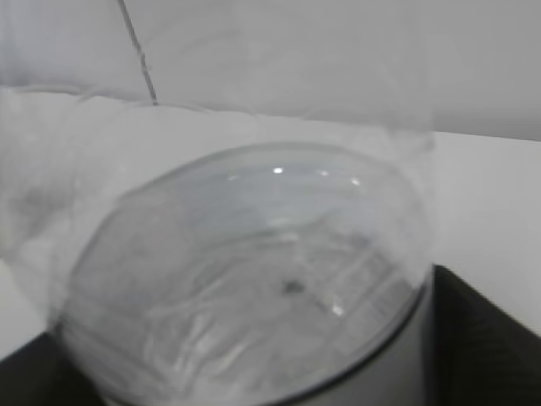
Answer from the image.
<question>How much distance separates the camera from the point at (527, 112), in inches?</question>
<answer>About 12.6 inches.</answer>
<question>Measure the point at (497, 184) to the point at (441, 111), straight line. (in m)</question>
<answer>I'd say 0.092 metres.</answer>
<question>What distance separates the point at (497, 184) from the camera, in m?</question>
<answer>The camera is 0.278 metres from the point at (497, 184).</answer>
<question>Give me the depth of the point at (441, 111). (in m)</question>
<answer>It's about 0.351 metres away.</answer>
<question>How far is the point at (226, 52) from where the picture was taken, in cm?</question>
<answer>Roughly 42.3 centimetres from the viewpoint.</answer>
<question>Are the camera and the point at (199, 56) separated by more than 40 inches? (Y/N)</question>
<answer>N</answer>
